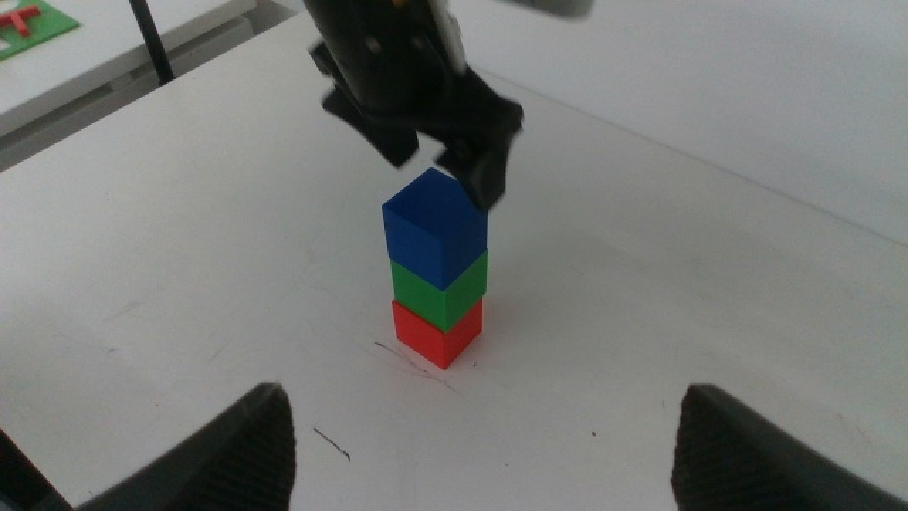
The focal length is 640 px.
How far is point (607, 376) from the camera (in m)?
0.501
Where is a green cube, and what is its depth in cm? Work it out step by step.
Location: (440, 305)
Opposite edges: (397, 298), (486, 289)
Apparent size = √((486 - 397)² + (298 - 289)²) = 89 px
Actual size ≈ 6.5 cm
Depth = focal length · actual size / apparent size = 640 · 6.5 / 89 = 46.7 cm
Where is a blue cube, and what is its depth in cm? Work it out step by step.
Location: (436, 226)
Opposite edges: (399, 192), (467, 267)
Apparent size = √((467 - 399)² + (267 - 192)²) = 101 px
Actual size ≈ 6.5 cm
Depth = focal length · actual size / apparent size = 640 · 6.5 / 101 = 41.2 cm
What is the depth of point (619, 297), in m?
0.549
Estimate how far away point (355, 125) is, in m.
0.405
